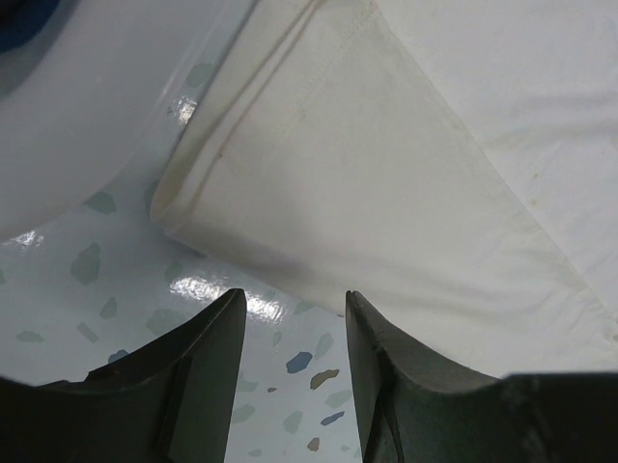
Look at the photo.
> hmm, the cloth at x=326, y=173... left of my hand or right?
right
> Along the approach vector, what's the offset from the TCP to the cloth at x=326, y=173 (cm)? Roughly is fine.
6 centimetres
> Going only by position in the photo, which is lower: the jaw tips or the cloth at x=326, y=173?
the jaw tips
